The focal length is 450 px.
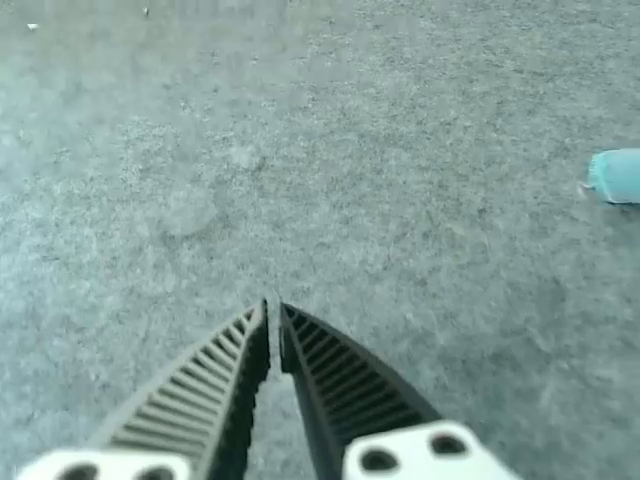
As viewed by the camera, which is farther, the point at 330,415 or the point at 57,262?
the point at 57,262

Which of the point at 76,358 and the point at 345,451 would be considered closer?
the point at 345,451

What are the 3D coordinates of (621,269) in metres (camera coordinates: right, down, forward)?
(0.125, 0.011, 0.186)

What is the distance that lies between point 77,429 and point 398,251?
0.483 ft

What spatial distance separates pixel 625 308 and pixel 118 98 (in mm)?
280

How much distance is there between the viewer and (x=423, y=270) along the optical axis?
0.194 m

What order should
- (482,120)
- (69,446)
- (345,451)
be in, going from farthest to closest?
(482,120), (69,446), (345,451)

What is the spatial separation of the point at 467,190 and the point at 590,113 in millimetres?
82

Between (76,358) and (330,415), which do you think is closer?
(330,415)

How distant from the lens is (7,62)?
0.302m

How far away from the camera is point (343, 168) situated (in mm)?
227

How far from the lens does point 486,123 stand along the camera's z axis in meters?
0.234

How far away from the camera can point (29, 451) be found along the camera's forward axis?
0.561 ft

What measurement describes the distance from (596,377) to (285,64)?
22.5 centimetres

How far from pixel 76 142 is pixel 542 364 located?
0.844 feet

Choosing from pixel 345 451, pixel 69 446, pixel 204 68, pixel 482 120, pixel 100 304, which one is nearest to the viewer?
pixel 345 451

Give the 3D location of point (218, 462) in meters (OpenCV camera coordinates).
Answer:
(-0.017, 0.038, 0.078)

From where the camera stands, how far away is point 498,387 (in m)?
0.167

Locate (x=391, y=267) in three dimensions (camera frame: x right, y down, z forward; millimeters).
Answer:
(32, 10, 196)

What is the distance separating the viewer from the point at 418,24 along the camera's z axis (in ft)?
0.921

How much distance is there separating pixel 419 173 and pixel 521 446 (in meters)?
0.124

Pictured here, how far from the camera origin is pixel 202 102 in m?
0.262

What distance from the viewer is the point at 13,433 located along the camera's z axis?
17.6 cm
